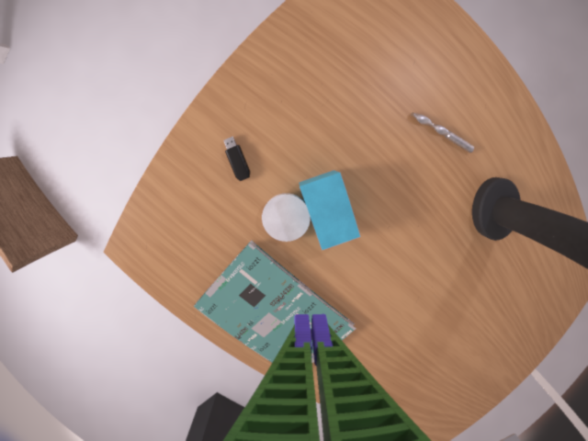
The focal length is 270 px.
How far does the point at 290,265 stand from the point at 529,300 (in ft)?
1.535

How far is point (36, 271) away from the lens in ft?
4.091

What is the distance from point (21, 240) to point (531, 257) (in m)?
1.810

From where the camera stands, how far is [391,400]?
75 mm

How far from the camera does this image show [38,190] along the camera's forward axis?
1080mm

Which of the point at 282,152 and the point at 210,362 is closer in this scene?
the point at 282,152

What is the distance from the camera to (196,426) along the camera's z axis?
47.79 inches

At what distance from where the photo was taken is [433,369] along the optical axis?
380 mm

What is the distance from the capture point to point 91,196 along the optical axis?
1.119 m

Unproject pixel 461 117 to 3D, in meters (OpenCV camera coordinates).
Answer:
(0.221, -0.136, 0.283)

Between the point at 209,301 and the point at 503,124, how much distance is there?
1.598 feet

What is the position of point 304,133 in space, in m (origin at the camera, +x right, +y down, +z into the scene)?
(0.012, -0.100, 0.294)

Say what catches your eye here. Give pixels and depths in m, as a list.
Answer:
- book [264, 302]: 0.331 m
- cap [286, 217]: 0.305 m
- block [330, 209]: 0.266 m
- plug [236, 159]: 0.291 m

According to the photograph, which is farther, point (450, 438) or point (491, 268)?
point (450, 438)

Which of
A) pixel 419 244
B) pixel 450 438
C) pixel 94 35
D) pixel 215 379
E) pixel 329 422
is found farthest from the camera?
pixel 215 379

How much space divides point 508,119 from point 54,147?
1891 mm

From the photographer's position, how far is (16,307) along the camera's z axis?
4.447 ft

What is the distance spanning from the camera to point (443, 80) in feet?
0.893
